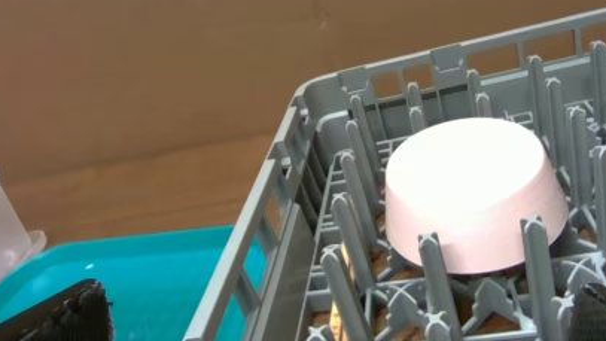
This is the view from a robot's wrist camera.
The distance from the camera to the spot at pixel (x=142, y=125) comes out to 71.4 cm.
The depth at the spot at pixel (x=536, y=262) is 24.1 cm.
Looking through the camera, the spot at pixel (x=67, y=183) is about 75.2 cm away.
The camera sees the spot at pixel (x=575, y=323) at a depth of 9.3 cm.
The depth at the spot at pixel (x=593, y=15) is 40.9 cm.
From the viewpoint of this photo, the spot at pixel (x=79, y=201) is 67.4 cm away.
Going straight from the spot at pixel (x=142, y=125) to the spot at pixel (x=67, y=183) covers 15.1 cm.
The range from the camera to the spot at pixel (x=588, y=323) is 8.7 cm.
